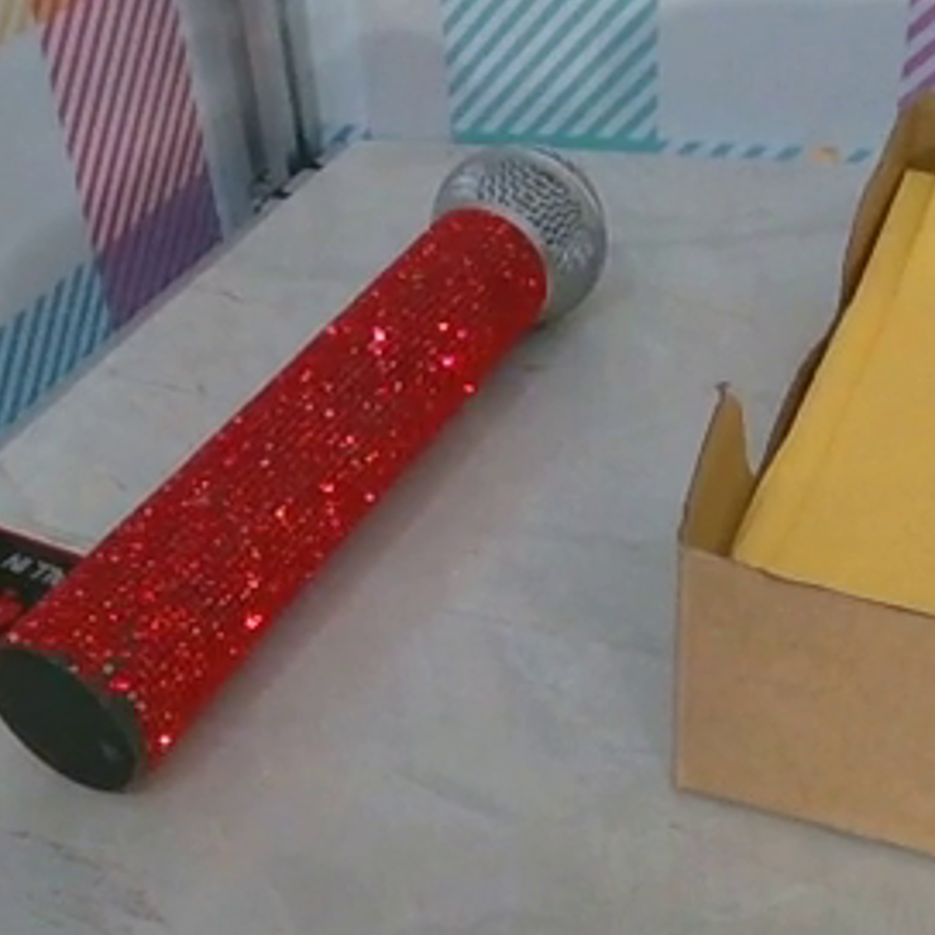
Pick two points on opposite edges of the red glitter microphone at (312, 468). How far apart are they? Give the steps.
True span: about 3.6 cm
Edges: (247, 405), (363, 517)
Span in the image = sqrt((363 - 247)^2 + (517 - 405)^2) = 161 px
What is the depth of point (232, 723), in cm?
28.2
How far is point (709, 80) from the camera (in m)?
0.506
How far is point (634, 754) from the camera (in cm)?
26.0
